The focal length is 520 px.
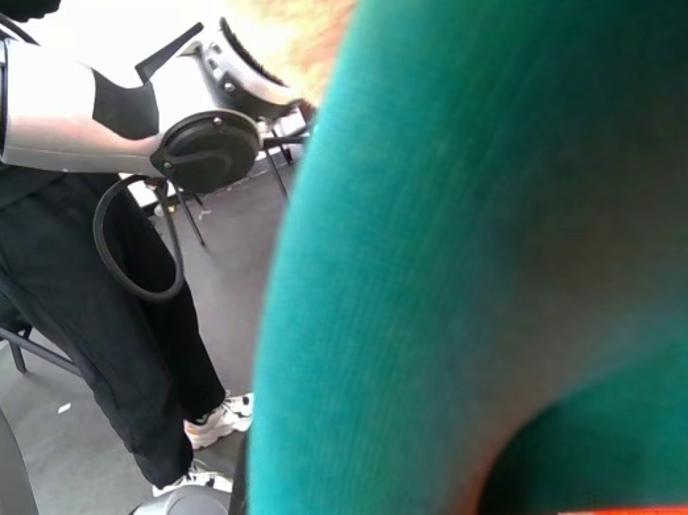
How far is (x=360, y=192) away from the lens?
0.171 feet

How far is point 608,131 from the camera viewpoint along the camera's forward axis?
0.053 m

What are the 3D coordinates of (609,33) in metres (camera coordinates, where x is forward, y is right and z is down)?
(0.051, 0.025, -0.021)

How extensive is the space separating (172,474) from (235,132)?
0.883 metres

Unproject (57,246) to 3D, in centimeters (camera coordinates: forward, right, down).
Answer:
(80.6, -45.7, -1.7)

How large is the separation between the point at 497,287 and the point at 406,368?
0.013 meters

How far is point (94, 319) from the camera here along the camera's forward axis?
84.7 centimetres

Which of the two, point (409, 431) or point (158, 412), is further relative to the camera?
point (158, 412)

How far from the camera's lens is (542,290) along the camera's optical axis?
57mm

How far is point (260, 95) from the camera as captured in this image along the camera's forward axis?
31.3cm

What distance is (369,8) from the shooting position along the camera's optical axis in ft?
0.159

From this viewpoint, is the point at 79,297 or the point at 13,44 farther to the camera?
the point at 79,297

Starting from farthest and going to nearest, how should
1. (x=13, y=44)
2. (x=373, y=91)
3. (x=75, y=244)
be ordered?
(x=75, y=244)
(x=13, y=44)
(x=373, y=91)

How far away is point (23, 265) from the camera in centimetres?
79.3

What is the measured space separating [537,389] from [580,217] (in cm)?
2.1

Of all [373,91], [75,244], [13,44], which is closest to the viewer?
[373,91]

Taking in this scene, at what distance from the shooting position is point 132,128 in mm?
301

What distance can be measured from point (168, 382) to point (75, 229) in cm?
32.2

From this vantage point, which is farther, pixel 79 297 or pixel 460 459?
pixel 79 297

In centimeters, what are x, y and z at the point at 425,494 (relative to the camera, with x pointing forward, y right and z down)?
(5.9, 0.9, 2.7)

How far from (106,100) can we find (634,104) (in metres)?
0.301

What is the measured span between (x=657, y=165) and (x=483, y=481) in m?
0.042

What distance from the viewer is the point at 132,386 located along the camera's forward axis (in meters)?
0.899
